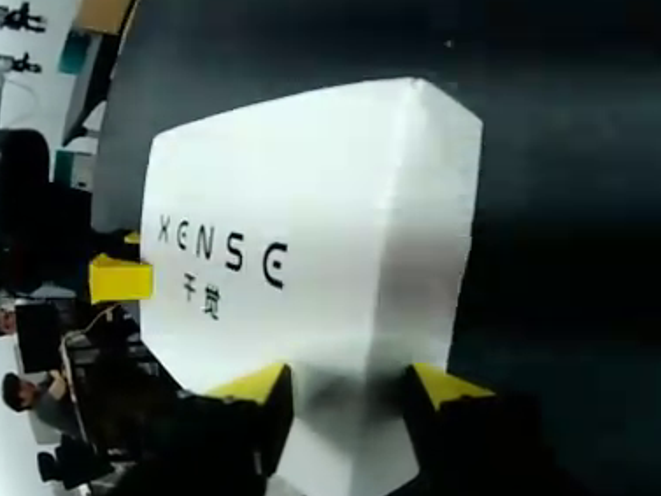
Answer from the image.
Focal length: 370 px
Camera-to-box located at (318, 214) range, in inches?
=> 4.4 inches or so.
Does the spot at (213, 323) lie beyond 3 inches of the camera?
=> yes
Quick one: depth of the spot at (316, 107), in inches?
=> Roughly 4.5 inches from the viewpoint.
Which of these is closer to the viewer: the spot at (76, 56) or the spot at (272, 62)?
=> That would be the spot at (272, 62).
More than 60 inches between the camera and the spot at (63, 76)?
=> yes
Estimate depth: the spot at (128, 226). Give it in inches.
=> The camera is 15.5 inches from the spot at (128, 226).
More than 2 inches between the camera and the spot at (476, 395)?
=> yes
